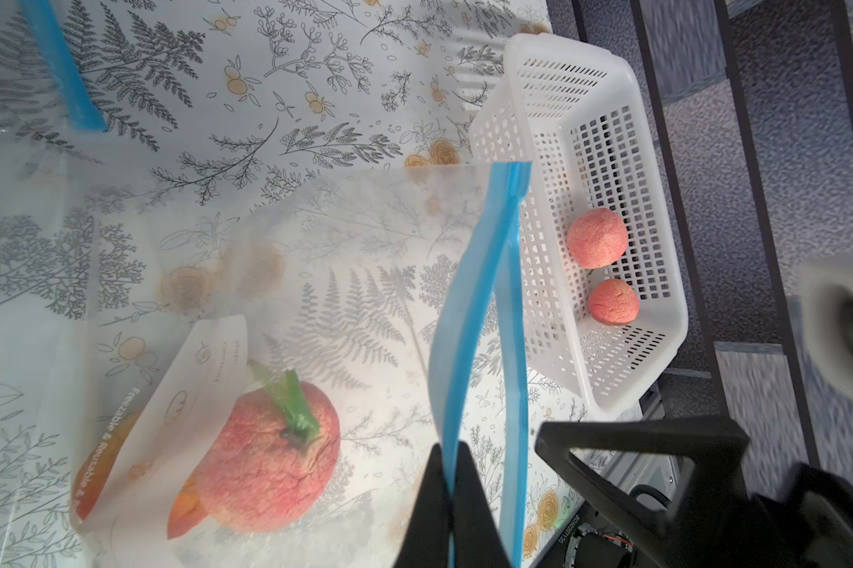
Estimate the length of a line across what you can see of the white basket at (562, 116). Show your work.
Physical size ~ 34.7 cm
Opposite edges: (533, 35), (630, 404)
Apparent size = sqrt((630 - 533)**2 + (404 - 35)**2) = 382 px
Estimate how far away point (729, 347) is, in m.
0.509
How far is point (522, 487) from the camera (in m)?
0.136
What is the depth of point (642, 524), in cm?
14.1
